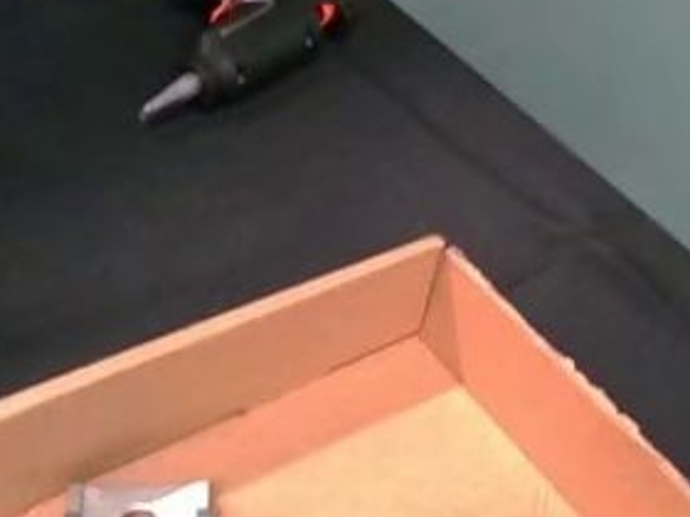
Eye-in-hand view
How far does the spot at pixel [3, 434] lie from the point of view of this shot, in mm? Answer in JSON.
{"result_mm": 230}
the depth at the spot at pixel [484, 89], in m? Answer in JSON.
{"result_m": 0.429}
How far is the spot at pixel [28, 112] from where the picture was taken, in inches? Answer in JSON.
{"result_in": 14.4}
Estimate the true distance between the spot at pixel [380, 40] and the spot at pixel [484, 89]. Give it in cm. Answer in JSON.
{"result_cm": 5.4}
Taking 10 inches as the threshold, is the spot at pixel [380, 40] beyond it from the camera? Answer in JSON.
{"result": true}
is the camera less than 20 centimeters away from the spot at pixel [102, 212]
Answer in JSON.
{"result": false}
